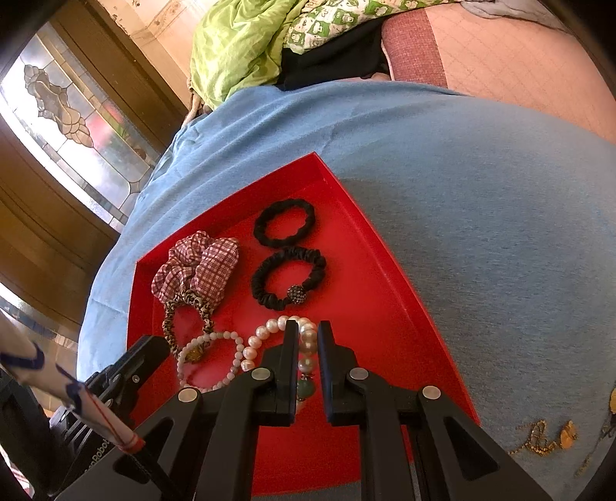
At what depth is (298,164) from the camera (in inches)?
8.24

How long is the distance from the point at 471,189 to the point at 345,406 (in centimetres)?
20.0

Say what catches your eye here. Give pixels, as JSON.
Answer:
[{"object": "larger pearl bracelet", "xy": [269, 339]}]

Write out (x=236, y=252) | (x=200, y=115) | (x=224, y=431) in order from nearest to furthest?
(x=224, y=431), (x=236, y=252), (x=200, y=115)

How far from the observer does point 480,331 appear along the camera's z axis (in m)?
0.11

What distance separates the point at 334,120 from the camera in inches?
11.15

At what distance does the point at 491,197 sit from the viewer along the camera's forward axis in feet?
0.49

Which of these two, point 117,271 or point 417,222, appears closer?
point 417,222

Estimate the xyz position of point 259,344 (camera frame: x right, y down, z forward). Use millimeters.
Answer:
(-31, 55, 158)

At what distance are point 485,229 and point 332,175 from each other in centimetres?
13.1

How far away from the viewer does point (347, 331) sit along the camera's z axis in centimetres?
14.7

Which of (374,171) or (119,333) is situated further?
(119,333)

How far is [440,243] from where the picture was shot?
154 millimetres

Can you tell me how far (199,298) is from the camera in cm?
17.6

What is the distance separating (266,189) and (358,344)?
0.16 meters

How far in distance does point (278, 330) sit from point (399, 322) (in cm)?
8.2

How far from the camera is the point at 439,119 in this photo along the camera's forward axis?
0.23 m

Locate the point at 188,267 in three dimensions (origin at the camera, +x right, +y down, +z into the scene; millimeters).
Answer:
(-104, 2, 195)
